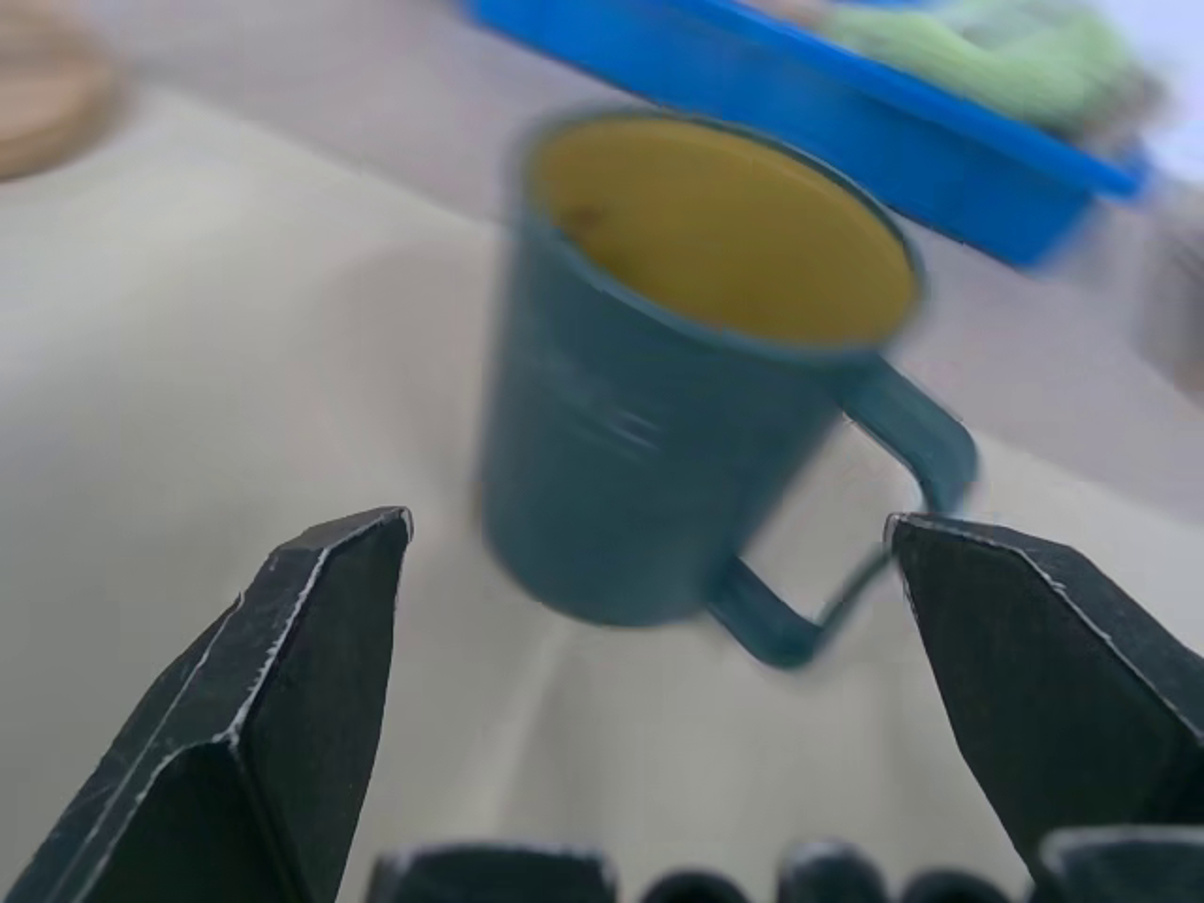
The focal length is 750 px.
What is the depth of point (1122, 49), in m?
0.32
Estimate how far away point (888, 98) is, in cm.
31.6
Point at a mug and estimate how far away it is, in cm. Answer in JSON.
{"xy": [621, 320], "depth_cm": 11.1}
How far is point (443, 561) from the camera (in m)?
0.17
